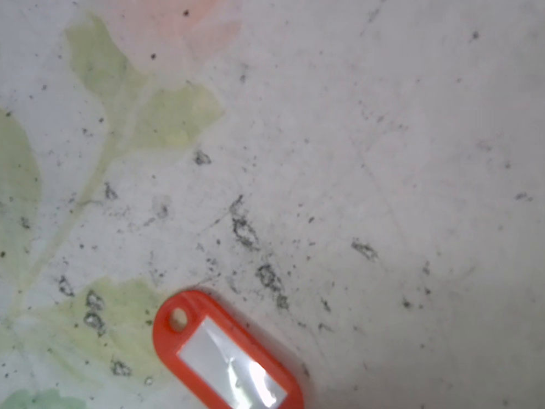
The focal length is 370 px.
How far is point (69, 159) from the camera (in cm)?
11.0
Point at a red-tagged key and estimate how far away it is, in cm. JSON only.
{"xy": [211, 353], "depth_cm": 10.2}
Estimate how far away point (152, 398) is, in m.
0.108
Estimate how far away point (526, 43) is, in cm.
9.1
